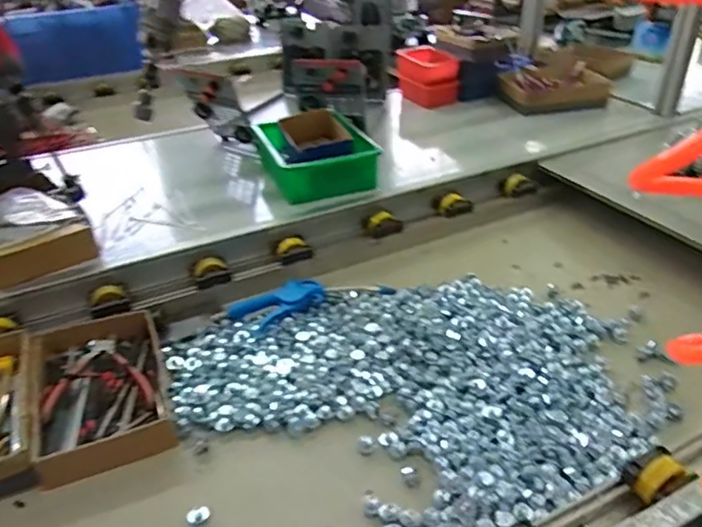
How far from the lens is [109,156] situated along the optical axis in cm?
119.6

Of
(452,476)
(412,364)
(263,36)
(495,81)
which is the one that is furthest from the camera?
(263,36)

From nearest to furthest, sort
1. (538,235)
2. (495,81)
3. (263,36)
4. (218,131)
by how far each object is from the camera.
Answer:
(538,235) < (218,131) < (495,81) < (263,36)

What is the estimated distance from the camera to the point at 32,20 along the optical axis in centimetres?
156.7

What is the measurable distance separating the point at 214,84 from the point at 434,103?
1.694 feet

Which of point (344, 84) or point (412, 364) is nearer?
point (412, 364)

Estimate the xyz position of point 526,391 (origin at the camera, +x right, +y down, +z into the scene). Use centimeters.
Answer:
(20.5, 14.9, 64.7)

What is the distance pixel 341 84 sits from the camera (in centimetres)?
107.0

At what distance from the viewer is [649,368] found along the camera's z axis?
0.70 meters

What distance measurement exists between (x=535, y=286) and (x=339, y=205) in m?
0.34

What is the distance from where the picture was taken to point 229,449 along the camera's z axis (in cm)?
63.1

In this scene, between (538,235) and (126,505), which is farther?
(538,235)

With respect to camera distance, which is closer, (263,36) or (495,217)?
(495,217)

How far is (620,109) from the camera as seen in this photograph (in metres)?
1.21

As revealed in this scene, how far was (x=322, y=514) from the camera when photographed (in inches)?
21.91

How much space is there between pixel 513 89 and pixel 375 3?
1.975 feet

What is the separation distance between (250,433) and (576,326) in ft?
1.47

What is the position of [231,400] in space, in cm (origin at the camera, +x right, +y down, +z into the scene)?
(-14.4, 16.5, 66.8)

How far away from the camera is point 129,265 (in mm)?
822

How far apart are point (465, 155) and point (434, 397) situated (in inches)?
23.16

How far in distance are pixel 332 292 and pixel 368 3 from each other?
119.4 centimetres

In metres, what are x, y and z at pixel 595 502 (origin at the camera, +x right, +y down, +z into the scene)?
(0.223, 0.219, 0.507)

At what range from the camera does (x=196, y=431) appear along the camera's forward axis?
64.6 centimetres
